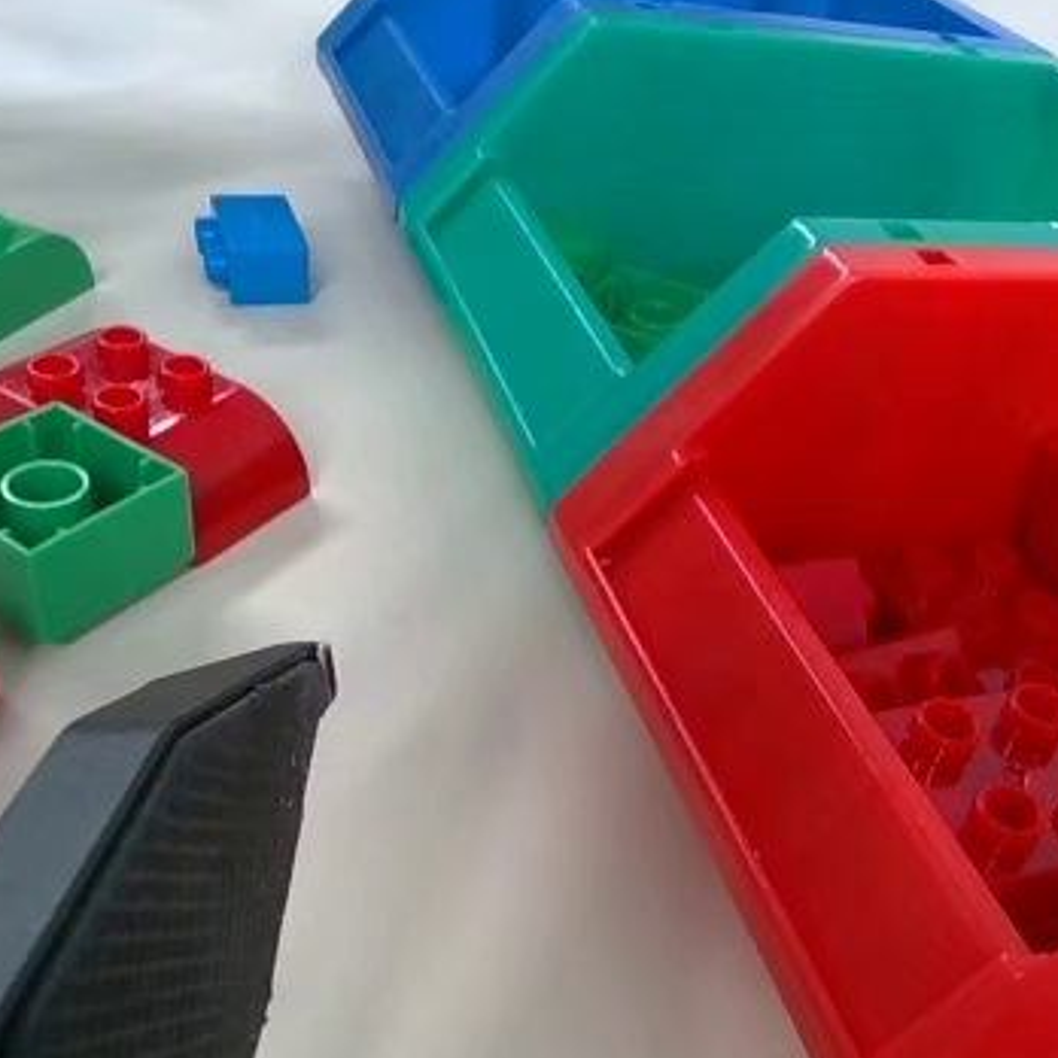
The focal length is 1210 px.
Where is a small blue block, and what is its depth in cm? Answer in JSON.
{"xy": [253, 244], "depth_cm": 29.3}
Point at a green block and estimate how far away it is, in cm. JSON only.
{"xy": [44, 518], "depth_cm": 19.7}
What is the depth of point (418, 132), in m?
0.30
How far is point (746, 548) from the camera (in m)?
0.18
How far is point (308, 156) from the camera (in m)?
0.38
